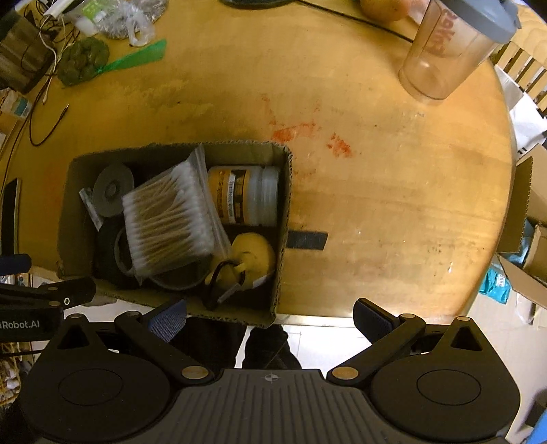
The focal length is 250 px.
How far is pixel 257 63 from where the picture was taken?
0.27 meters

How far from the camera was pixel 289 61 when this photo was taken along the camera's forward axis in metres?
0.27

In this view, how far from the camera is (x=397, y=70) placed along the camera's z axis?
10.09 inches

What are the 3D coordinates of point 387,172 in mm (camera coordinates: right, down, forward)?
(139, -73, 265)

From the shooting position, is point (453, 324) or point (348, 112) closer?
point (453, 324)

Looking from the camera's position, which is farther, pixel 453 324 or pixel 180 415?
pixel 453 324

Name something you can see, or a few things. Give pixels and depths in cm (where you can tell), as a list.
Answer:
- yellow-labelled jar [242, 194]
- shaker bottle [448, 51]
- black strip [305, 239]: 26.7 cm
- cardboard box [283, 218]
- yellow toy [253, 254]
- grey disc [111, 190]

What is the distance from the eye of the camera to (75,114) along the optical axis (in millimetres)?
271

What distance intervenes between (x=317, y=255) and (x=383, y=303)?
3.93 inches

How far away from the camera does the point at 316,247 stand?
0.878 feet

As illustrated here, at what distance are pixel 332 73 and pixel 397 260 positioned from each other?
240mm

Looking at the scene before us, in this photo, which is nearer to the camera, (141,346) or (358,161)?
(141,346)

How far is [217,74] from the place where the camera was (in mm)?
264

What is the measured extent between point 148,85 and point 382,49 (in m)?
0.32

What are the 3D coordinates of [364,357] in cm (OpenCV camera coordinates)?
(2.7, 3.4, 6.2)

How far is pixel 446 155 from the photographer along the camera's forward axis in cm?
25.8

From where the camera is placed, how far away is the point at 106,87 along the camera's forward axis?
271mm

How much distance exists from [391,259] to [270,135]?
0.633ft
